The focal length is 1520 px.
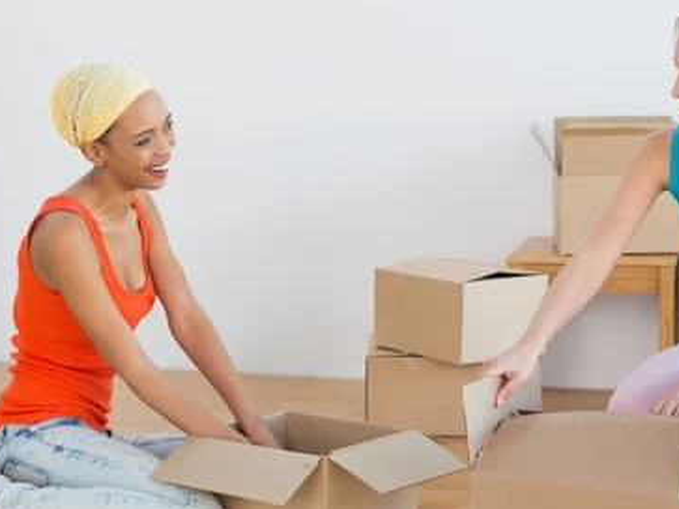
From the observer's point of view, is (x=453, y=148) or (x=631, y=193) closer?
(x=631, y=193)

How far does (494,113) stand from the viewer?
3.81 meters

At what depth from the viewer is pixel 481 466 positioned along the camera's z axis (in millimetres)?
2233

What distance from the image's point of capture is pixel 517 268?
11.6ft

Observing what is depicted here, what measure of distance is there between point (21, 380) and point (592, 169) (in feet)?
4.68

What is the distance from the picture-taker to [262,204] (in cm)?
398

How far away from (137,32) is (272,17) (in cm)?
37

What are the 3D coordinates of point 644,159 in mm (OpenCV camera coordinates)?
(528, -164, 2635)

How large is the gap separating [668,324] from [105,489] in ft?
4.90

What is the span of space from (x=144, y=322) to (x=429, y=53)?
105 cm

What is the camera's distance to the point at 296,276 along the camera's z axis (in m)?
3.99

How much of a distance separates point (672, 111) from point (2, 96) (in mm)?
1773

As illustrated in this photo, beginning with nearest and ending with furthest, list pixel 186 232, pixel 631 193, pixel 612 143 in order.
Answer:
pixel 631 193 < pixel 612 143 < pixel 186 232

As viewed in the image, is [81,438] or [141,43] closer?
[81,438]

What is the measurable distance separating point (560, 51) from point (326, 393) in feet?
3.37

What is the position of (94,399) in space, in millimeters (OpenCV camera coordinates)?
(-442, 262, 2747)

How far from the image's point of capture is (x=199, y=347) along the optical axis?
285cm

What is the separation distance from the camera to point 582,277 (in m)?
2.56

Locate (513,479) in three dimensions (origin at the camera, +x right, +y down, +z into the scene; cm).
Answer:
(25, 33, 219)

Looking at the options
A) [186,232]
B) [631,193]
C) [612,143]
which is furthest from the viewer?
[186,232]

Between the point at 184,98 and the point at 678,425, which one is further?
the point at 184,98

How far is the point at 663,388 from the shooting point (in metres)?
2.56

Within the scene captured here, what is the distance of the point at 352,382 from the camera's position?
3944 mm
